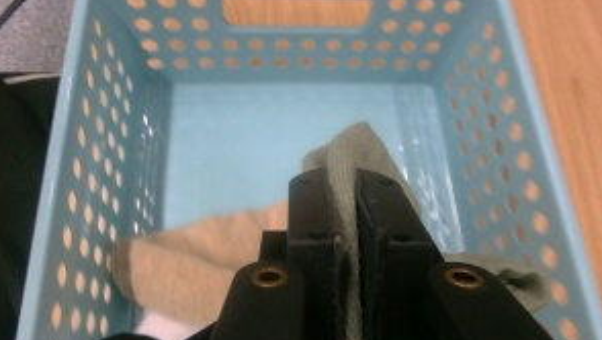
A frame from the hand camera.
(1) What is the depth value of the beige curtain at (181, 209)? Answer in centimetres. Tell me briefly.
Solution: I don't see a beige curtain.
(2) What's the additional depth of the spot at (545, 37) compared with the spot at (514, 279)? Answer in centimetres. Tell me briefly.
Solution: Looks like 21.2 centimetres.
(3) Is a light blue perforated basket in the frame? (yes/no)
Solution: Yes.
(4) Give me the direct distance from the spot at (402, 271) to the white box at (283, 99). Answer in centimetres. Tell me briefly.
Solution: I can't see the white box here.
